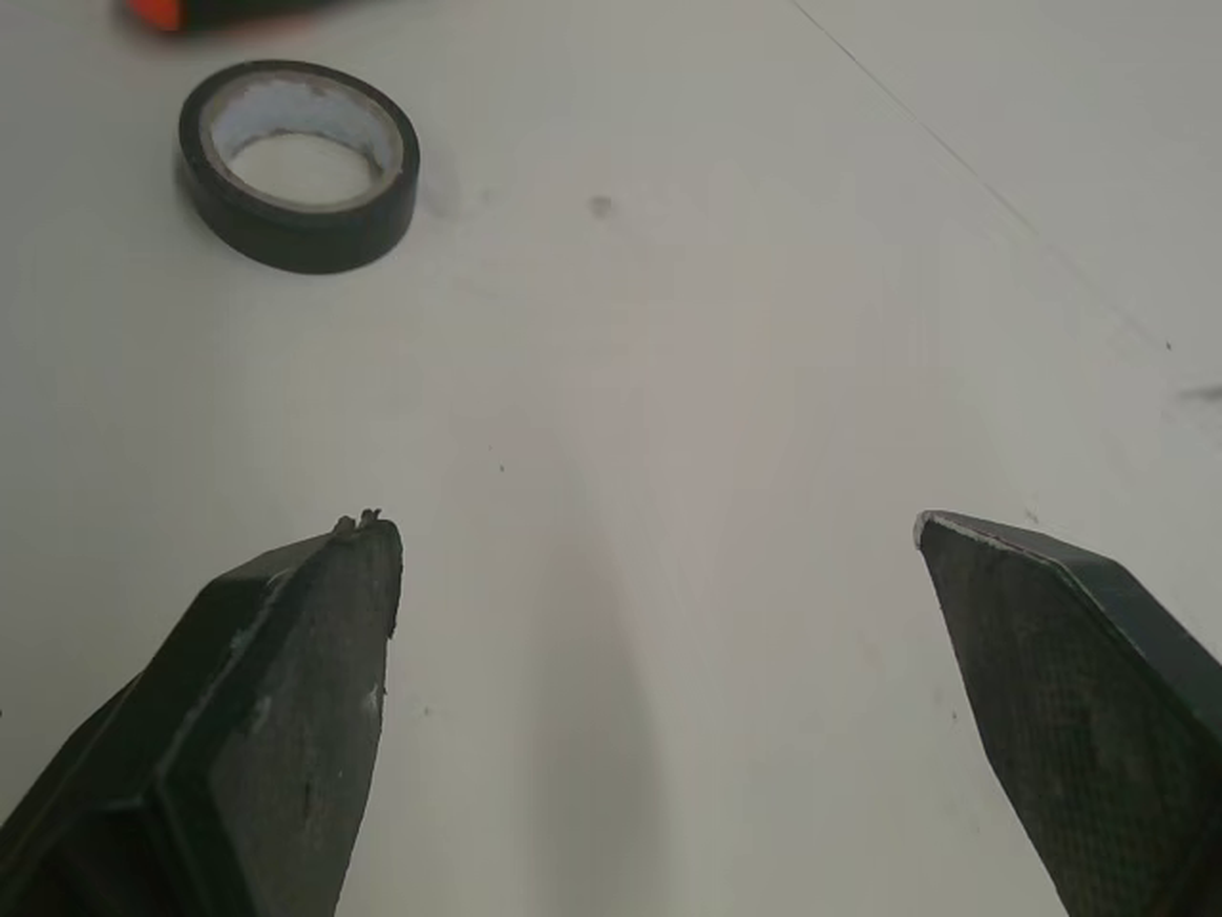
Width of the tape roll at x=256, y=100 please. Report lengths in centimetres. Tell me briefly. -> Side to side, the width of the tape roll at x=256, y=100 is about 4.9 centimetres.
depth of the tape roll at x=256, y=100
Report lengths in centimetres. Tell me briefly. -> The tape roll at x=256, y=100 is at a depth of 16.8 centimetres.
